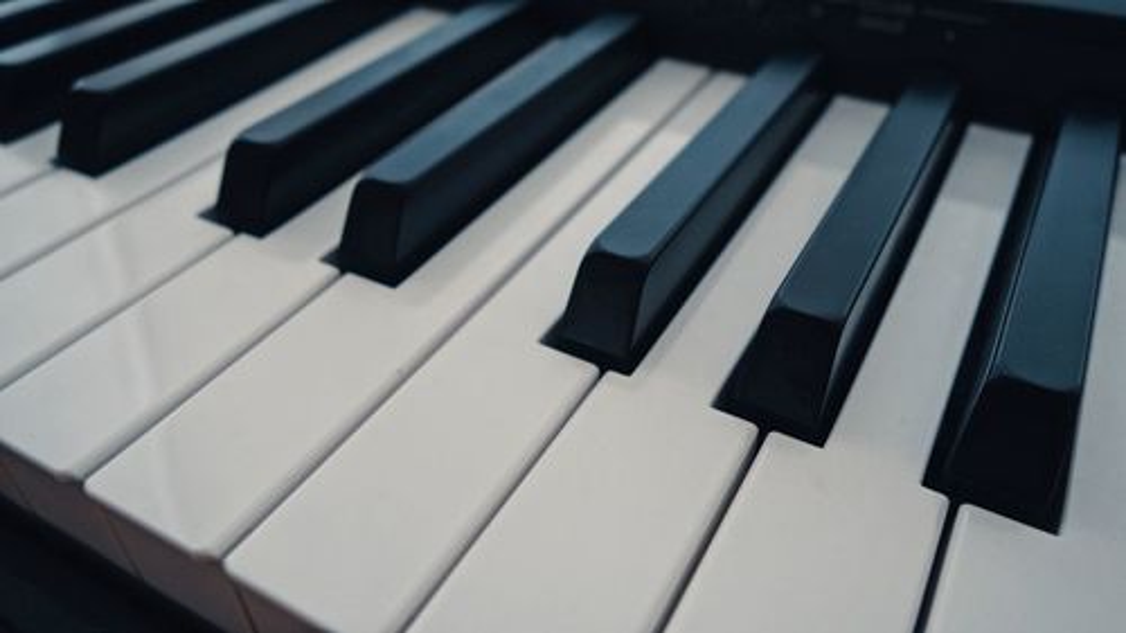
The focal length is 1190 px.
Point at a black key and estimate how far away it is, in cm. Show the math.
Pixel: (1034, 336)
Endpoints: (989, 507), (1093, 107)
Size in pixels = sqrt((1093 - 989)^2 + (507 - 107)^2) = 413 px
True size: about 5.6 cm
Distance = focal length * true size / size in pixels = 1190 * 5.6 / 413 = 16.1 cm
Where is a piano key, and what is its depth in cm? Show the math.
Pixel: (343, 363)
Endpoints: (127, 548), (690, 66)
Size in pixels = sqrt((690 - 127)^2 + (548 - 66)^2) = 741 px
True size: about 11.0 cm
Distance = focal length * true size / size in pixels = 1190 * 11.0 / 741 = 17.7 cm
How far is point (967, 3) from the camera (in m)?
0.22
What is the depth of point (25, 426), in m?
0.17
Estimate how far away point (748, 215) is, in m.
0.21
